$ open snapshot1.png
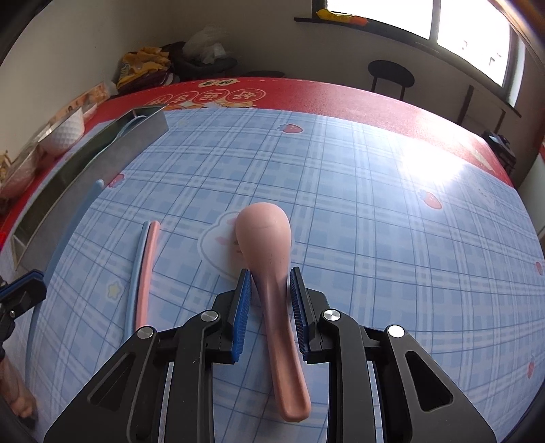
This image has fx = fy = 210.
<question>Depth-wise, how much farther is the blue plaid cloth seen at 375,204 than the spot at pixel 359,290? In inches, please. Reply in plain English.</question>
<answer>1.6 inches more distance.</answer>
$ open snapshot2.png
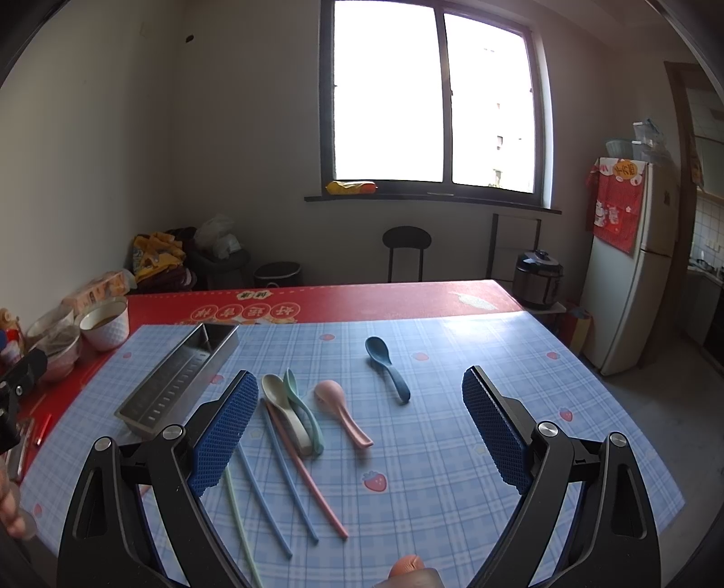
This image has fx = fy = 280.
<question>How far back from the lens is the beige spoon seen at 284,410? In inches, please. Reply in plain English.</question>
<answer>I'd estimate 13.4 inches.</answer>
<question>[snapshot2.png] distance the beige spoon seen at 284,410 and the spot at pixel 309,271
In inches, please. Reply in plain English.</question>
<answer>About 46.9 inches.</answer>
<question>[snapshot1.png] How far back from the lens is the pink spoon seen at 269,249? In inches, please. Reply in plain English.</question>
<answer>Around 4.9 inches.</answer>
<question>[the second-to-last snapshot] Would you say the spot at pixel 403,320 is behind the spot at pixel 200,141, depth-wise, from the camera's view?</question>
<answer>No</answer>
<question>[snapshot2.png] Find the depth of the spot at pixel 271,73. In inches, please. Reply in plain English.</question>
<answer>Looks like 41.2 inches.</answer>
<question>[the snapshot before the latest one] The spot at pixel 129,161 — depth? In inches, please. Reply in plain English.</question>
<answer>Approximately 8.6 inches.</answer>
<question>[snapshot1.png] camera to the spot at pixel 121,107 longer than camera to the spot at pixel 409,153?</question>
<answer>Yes</answer>
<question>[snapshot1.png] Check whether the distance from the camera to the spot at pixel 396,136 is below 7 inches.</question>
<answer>No</answer>
